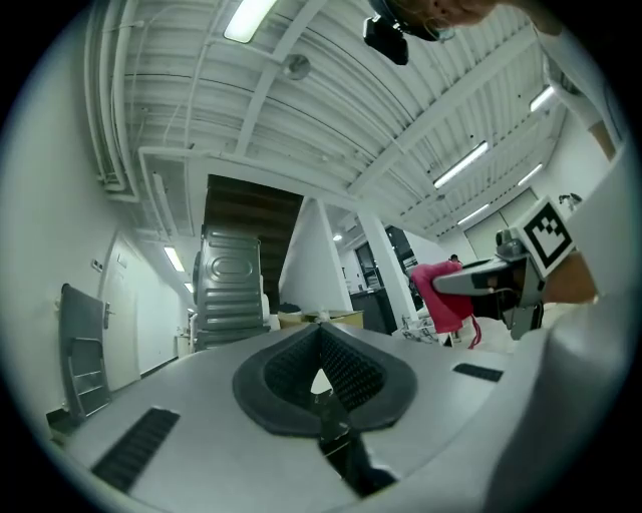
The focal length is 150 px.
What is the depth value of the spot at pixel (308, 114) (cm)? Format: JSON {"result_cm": 123.2}
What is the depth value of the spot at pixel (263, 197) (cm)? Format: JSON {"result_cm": 186.8}
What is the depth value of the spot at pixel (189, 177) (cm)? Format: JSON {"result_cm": 124.1}
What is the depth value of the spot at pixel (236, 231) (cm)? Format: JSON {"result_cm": 123.9}
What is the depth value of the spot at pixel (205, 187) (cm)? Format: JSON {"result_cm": 142.9}
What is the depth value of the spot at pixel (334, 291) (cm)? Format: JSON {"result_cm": 163.4}
